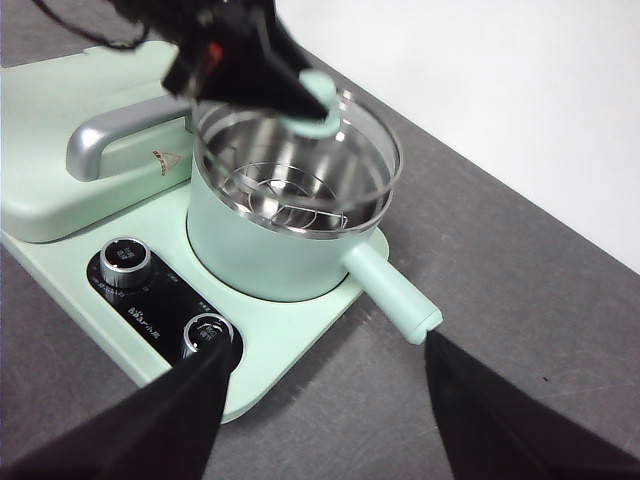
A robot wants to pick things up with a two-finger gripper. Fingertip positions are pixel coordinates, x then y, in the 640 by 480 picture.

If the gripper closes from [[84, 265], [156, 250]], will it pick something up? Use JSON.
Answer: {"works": true}

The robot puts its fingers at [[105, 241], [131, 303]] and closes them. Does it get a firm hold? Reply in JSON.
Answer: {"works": true}

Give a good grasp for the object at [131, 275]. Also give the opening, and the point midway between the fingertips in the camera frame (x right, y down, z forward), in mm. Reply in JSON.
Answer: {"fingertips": [[119, 306], [131, 235]], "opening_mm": 64, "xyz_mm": [-147, 22, 330]}

